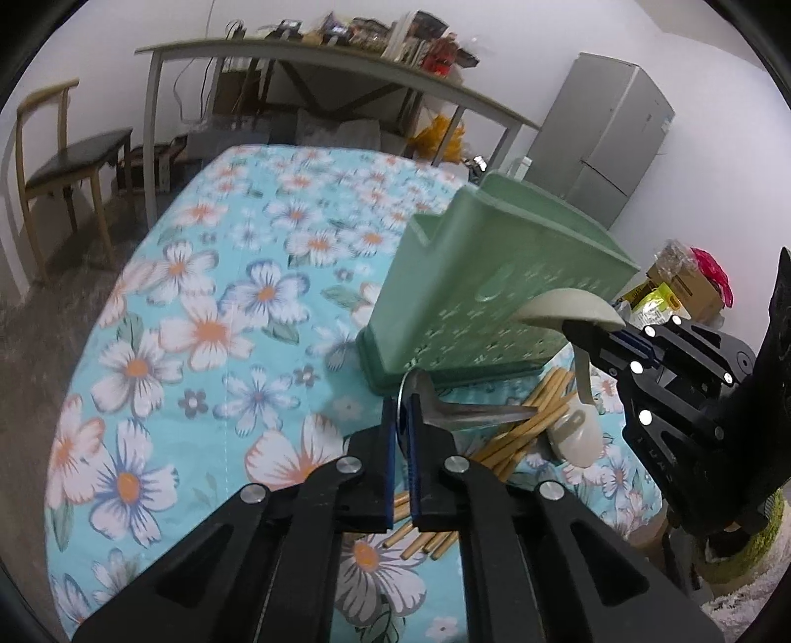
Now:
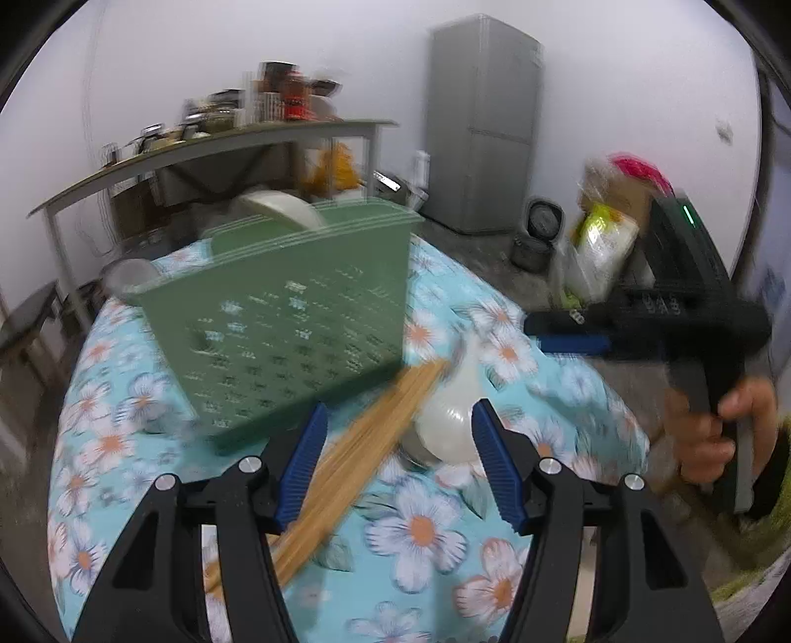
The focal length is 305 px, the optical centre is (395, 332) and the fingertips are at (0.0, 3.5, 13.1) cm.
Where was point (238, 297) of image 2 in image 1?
[542, 268]
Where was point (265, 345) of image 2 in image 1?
[512, 315]
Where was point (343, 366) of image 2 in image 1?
[524, 352]
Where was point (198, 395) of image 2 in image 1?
[426, 333]
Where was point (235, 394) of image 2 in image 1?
[449, 344]
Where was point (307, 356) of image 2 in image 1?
[520, 335]
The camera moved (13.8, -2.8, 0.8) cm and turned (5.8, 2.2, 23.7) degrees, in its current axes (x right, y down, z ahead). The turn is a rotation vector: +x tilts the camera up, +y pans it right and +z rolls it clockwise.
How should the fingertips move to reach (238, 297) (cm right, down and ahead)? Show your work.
In image 1: (542, 268)
Lens distortion: too large to triangulate
Depth ≈ 14.7 cm
Right of the camera ≈ -8.4 cm
Down from the camera ≈ -1.9 cm
Offset = (right, down, depth) - fingertips = (-8.4, -1.9, 14.7) - (0.0, 3.5, 13.1) = (-8.4, -5.4, 1.6) cm
Between the fingers? no
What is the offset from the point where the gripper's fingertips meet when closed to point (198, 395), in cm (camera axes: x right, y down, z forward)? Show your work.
In image 1: (426, 333)
Lens distortion: too large to triangulate
Depth ≈ 16.1 cm
Right of the camera ≈ -12.5 cm
Down from the camera ≈ 4.0 cm
Offset = (right, down, depth) - fingertips = (-12.5, 4.0, 16.1) - (0.0, 3.5, 13.1) = (-12.5, 0.5, 3.0) cm
Between the fingers? no
